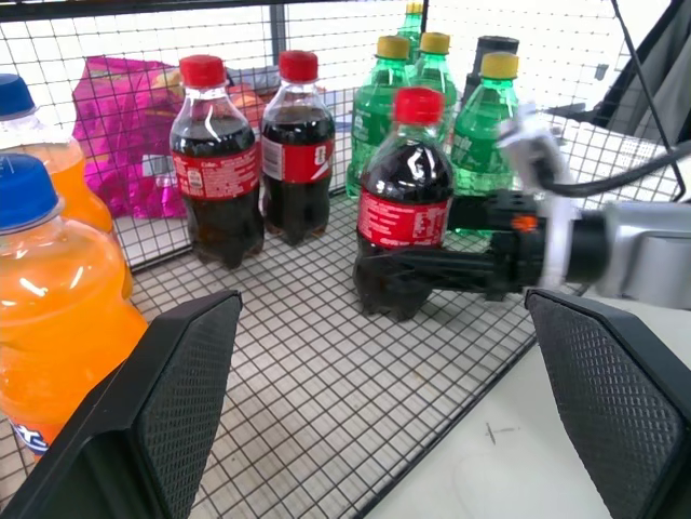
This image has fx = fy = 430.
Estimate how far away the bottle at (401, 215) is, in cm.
28.0
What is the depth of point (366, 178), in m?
0.273
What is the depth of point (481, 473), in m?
0.220
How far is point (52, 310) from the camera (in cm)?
14.9
